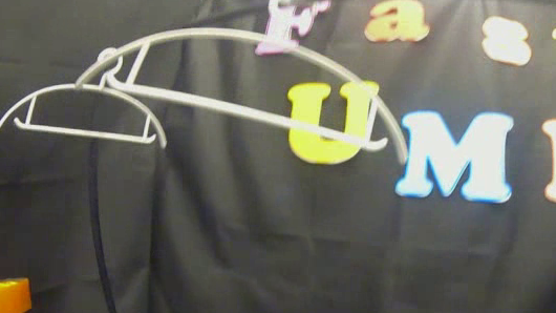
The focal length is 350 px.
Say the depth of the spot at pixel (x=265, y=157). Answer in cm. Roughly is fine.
109 cm
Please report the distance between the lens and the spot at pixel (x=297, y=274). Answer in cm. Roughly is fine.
97 cm
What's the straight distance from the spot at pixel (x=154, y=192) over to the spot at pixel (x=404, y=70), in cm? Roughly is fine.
98 cm
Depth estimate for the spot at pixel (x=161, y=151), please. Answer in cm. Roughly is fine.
122 cm
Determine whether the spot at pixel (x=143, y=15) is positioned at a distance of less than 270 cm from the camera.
yep
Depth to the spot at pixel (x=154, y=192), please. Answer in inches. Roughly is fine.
47 in
